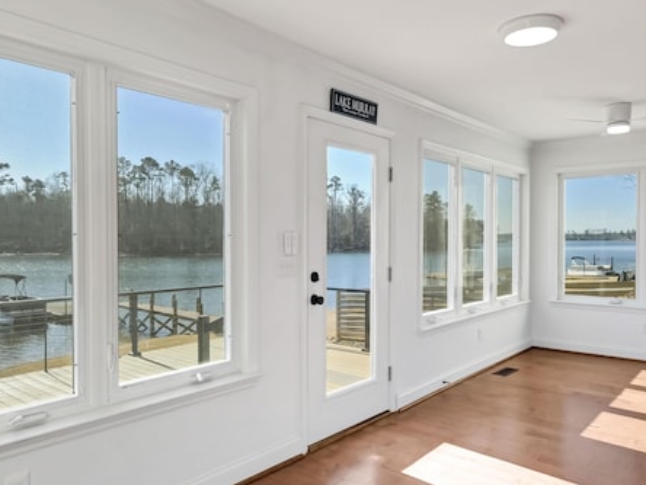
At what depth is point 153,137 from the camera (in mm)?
2510

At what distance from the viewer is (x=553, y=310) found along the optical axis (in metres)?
6.18

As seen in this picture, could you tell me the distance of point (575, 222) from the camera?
609 centimetres

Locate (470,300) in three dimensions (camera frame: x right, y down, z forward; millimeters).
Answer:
(1479, 583, 5120)

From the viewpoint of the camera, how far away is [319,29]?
2862 millimetres

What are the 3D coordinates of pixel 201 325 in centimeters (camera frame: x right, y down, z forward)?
(-64, 44, 272)

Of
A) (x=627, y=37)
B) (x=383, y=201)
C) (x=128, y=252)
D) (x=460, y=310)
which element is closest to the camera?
(x=128, y=252)

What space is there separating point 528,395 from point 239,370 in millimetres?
2788

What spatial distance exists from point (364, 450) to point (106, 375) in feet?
5.65

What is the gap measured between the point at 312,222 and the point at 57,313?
62.3 inches

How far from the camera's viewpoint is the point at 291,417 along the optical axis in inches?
123

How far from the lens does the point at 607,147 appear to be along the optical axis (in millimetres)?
5747

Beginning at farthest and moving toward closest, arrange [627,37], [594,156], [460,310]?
[594,156], [460,310], [627,37]

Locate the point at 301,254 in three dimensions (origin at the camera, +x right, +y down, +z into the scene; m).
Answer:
(-0.13, 0.07, 3.19)

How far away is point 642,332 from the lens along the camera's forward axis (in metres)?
5.59

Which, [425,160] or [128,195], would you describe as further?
[425,160]

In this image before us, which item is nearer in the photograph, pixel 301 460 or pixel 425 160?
pixel 301 460

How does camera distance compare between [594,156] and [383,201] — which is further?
[594,156]

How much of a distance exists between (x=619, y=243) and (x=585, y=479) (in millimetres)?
3747

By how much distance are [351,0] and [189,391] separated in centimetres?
207

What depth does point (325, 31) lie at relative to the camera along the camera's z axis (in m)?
2.88

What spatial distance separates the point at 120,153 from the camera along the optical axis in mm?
2376

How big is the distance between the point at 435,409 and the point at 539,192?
3387 mm
